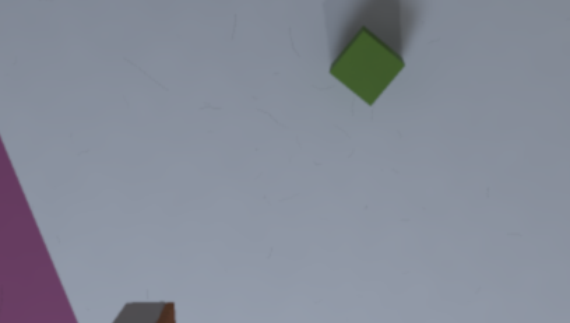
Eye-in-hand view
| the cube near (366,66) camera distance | 0.367 m |
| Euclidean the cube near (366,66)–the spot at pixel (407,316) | 0.140 m |
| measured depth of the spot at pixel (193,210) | 0.419 m |
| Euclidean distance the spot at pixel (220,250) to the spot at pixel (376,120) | 0.106 m |
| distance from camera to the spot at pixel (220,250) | 0.424 m |
